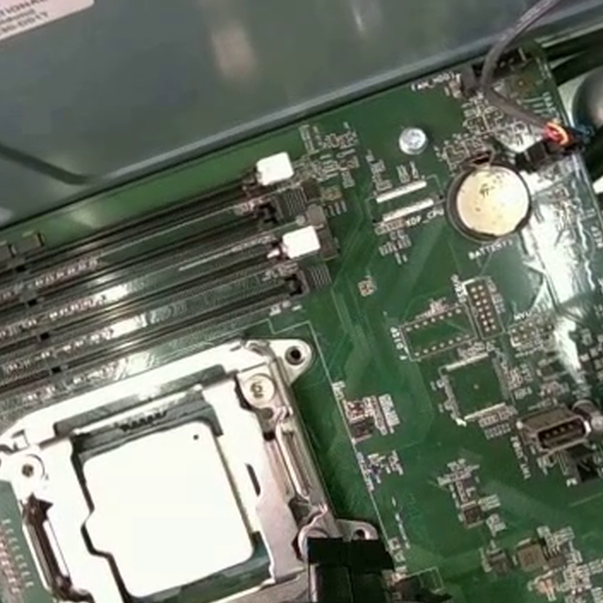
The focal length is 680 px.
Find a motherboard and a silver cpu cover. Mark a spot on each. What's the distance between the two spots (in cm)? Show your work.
Motherboard: at (355, 322), depth ~ 19.5 cm
Silver cpu cover: at (172, 501), depth ~ 18.8 cm
Difference across the image ~ 7.1 cm
Depth difference = 19.5 - 18.8 = 0.7 cm
Straight-line distance = sqrt(difference across the image**2 + depth difference**2) = sqrt(7.1**2 + 0.7**2) = 7.1 cm
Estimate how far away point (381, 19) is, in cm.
14.2
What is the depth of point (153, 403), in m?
0.193
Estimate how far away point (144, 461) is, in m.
0.188
